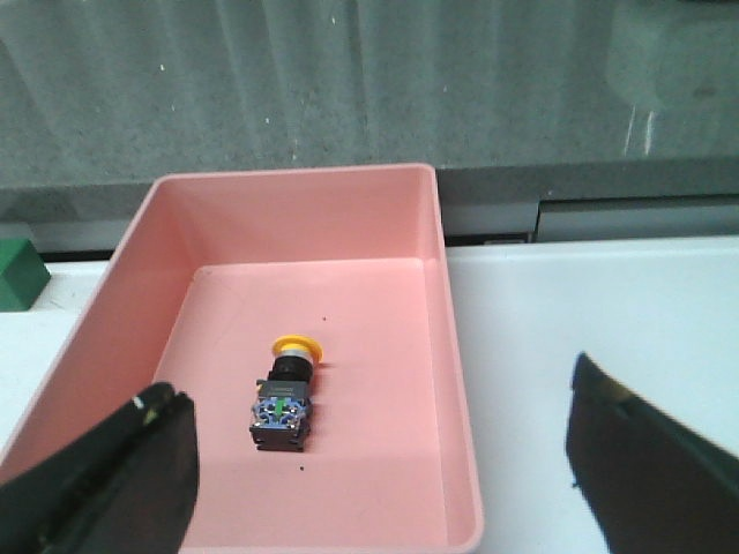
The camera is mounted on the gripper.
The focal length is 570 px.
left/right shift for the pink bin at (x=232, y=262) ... left 13 cm
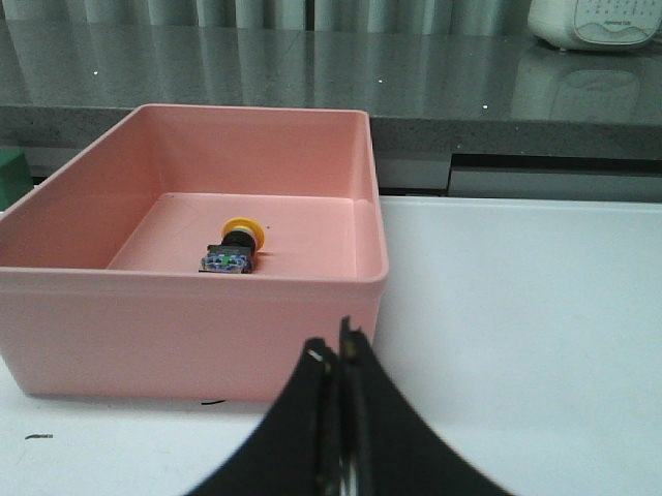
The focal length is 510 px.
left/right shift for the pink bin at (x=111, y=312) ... left 12 cm
